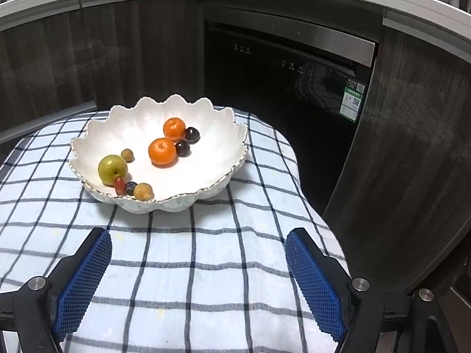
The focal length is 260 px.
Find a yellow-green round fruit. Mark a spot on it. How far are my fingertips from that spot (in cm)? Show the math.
Where the fingertips would meet: pixel (200, 229), depth ~ 12.9 cm
Yellow-green round fruit: pixel (111, 166), depth ~ 37.3 cm
Ahead = object depth - fingertip depth = 37.3 - 12.9 = 24.4 cm
Right of the fingertips ~ -13.0 cm
Down from the fingertips ~ -2.4 cm
Distance = sqrt(ahead**2 + right**2 + down**2) = sqrt(24.4**2 + (-13.0)**2 + (-2.4)**2) = 27.8 cm
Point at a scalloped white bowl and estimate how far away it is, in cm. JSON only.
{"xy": [198, 176], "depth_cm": 41.2}
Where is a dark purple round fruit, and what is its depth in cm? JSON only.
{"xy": [191, 134], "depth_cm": 47.5}
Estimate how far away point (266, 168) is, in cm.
42.6
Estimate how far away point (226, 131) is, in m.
0.446
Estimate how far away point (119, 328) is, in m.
0.221
